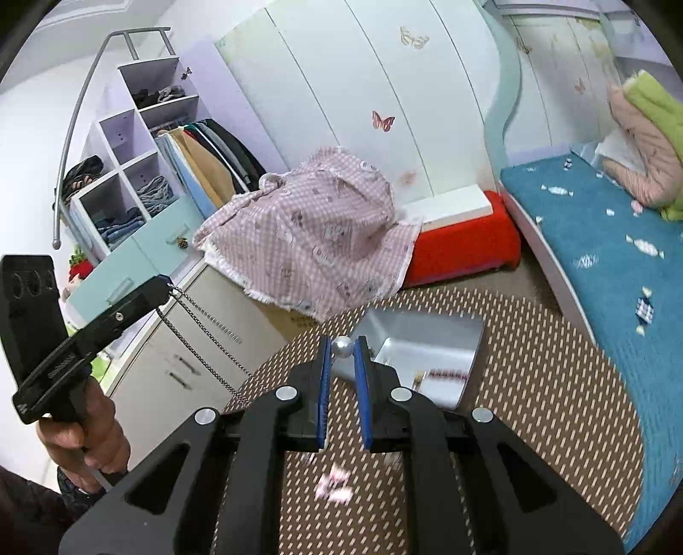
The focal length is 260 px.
Query: Range to the spot at pixel column 459, row 134?
Result: approx. 112.9 cm
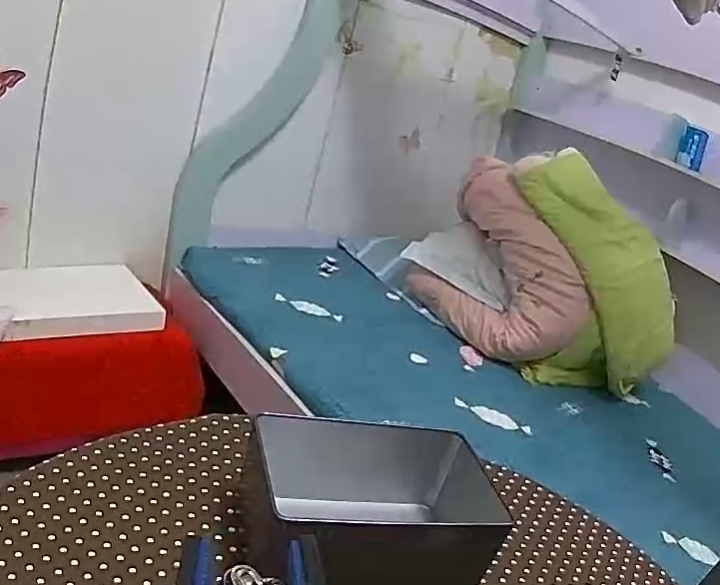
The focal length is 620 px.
Query: Range to the spot at pixel column 558, row 134?
Result: approx. 198.3 cm
